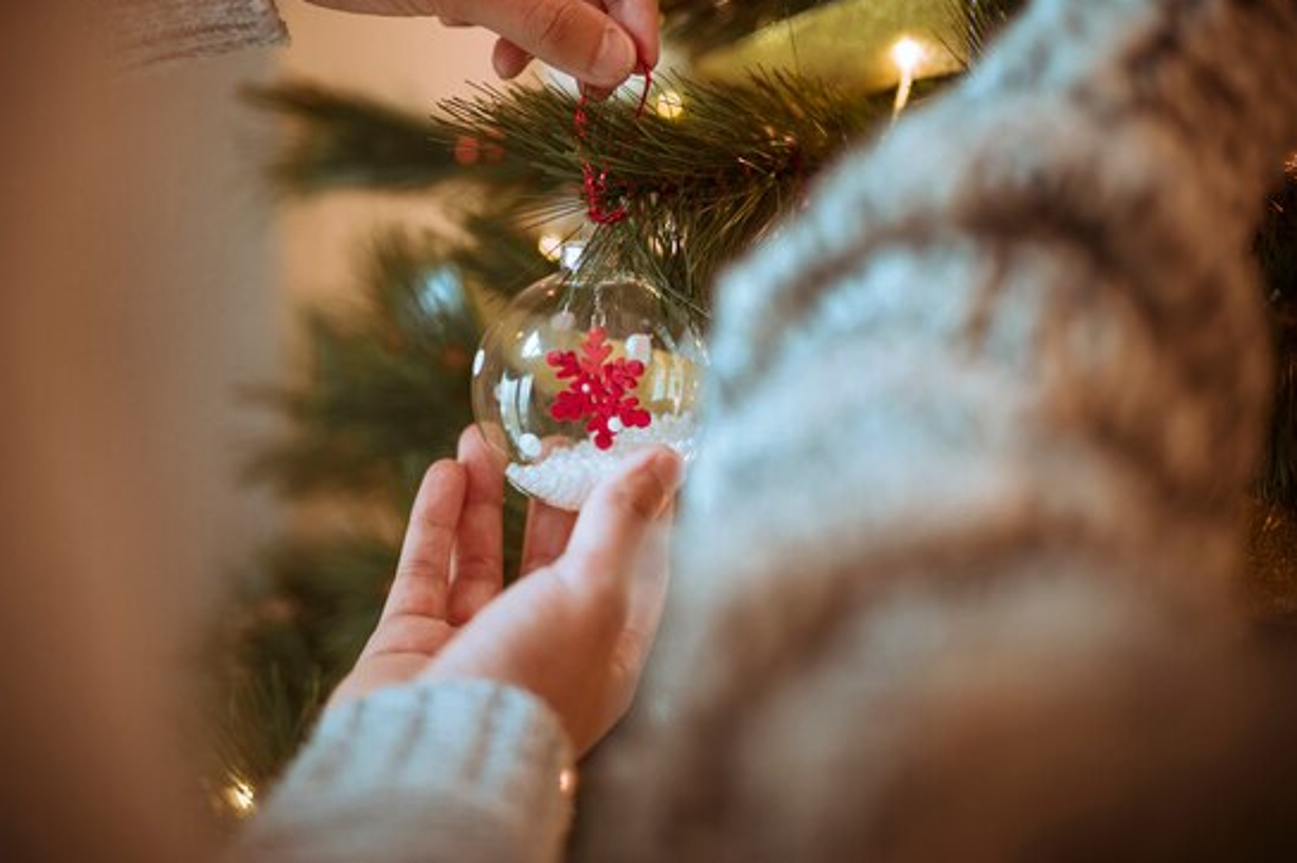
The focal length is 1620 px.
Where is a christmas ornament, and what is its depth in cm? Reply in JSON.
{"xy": [585, 380], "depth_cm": 52.6}
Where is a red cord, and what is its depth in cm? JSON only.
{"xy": [602, 172], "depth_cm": 50.5}
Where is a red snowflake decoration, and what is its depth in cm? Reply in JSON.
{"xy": [599, 389], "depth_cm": 52.6}
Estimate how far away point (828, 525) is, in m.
0.274
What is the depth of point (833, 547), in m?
0.273
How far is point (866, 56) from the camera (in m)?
0.503
